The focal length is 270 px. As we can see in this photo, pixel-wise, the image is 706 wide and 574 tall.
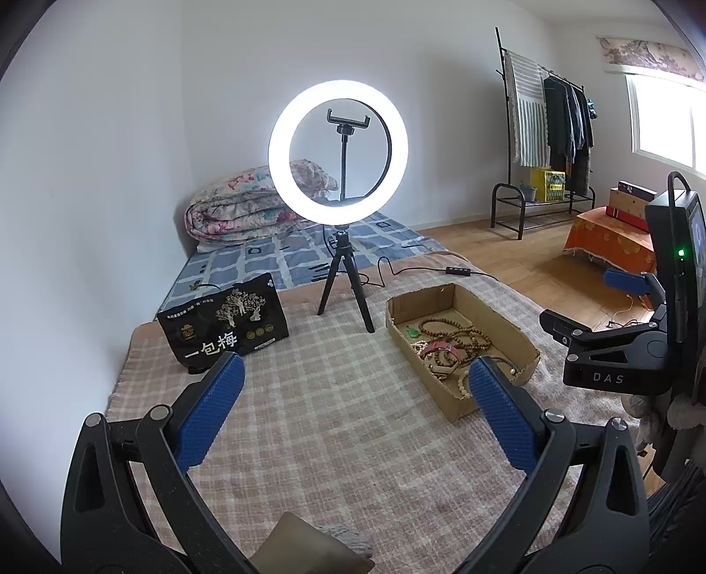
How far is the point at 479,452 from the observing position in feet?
0.904

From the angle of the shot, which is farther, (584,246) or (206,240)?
(584,246)

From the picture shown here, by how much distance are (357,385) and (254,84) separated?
1751mm

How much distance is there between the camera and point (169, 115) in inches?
37.85

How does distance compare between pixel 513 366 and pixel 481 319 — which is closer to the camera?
pixel 513 366

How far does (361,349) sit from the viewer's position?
497mm

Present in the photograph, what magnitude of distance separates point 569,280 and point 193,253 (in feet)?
6.800

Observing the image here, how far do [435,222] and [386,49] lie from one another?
1.442 metres

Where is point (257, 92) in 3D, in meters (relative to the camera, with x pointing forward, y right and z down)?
(1.326, -0.603, -1.152)

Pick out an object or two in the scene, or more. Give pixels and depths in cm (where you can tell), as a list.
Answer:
- black tripod (357, 290): 54.5 cm
- green pendant (413, 332)
- red strap watch (441, 346): 38.8 cm
- shallow cardboard box (499, 318): 43.3 cm
- black snack bag (225, 322): 47.0 cm

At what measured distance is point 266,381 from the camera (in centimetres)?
43.7

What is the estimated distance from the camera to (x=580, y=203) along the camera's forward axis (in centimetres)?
234.3

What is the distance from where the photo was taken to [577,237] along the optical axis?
4.306ft

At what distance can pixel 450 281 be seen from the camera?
68.4cm

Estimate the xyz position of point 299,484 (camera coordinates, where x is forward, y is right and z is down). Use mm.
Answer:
(267, -69, 260)

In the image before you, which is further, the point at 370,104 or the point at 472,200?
the point at 472,200

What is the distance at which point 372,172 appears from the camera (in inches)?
71.25

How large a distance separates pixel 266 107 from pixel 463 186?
1.647 m
